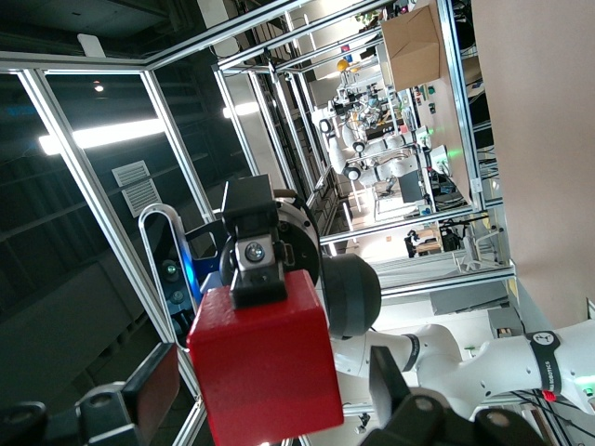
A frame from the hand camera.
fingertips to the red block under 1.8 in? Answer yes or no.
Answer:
yes
